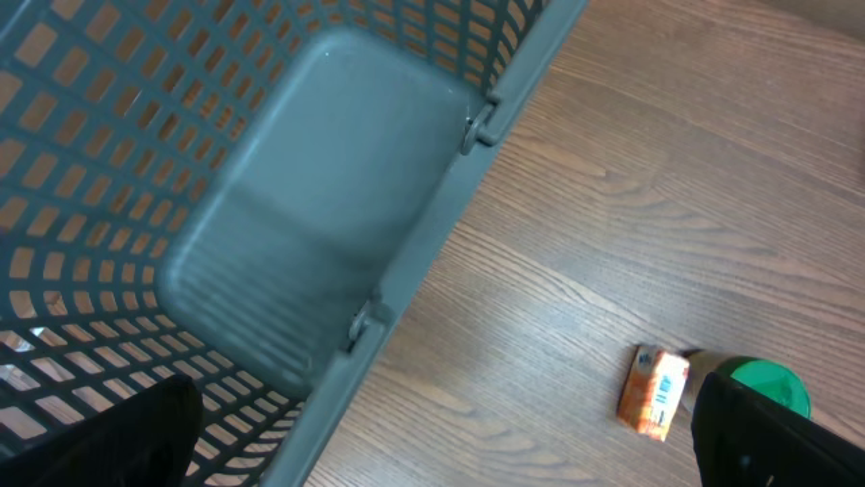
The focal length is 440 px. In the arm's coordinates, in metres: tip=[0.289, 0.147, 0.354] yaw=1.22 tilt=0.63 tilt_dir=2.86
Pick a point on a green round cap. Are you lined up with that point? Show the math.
Green round cap: at (761, 374)
Going straight down, the gripper lands at: (450, 338)
Gap right in the image ≈ 0.252 m
Gap up in the image ≈ -0.022 m
Image right, in the arm's axes = (cos(yaw), sin(yaw)) = (cos(1.22), sin(1.22)) = (0.344, 0.939)
Image up, in the arm's axes = (-sin(yaw), cos(yaw)) = (-0.939, 0.344)
Move = gap right · image right + gap up · image up = 0.252 · (0.344, 0.939) + (-0.022) · (-0.939, 0.344) = (0.107, 0.229) m
New position = tip + move = (0.289, 0.147) + (0.107, 0.229) = (0.396, 0.376) m
Distance to move = √(0.107² + 0.229²) = 0.253 m
Lined up (within 0.02 m)? 0.253 ≥ 0.02, so no
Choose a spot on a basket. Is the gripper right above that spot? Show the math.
Basket: at (250, 142)
Going straight down, the gripper lands at: (450, 338)
Gap right in the image ≈ -0.215 m
Gap up in the image ≈ 0.204 m
Image right, in the arm's axes = (cos(yaw), sin(yaw)) = (cos(1.22), sin(1.22)) = (0.344, 0.939)
Image up, in the arm's axes = (-sin(yaw), cos(yaw)) = (-0.939, 0.344)
Move = gap right · image right + gap up · image up = -0.215 · (0.344, 0.939) + 0.204 · (-0.939, 0.344) = (-0.266, -0.132) m
New position = tip + move = (0.289, 0.147) + (-0.266, -0.132) = (0.023, 0.015) m
Distance to move = √((-0.266)² + (-0.132)²) = 0.297 m
Lined up (within 0.02 m)? 0.297 ≥ 0.02, so no
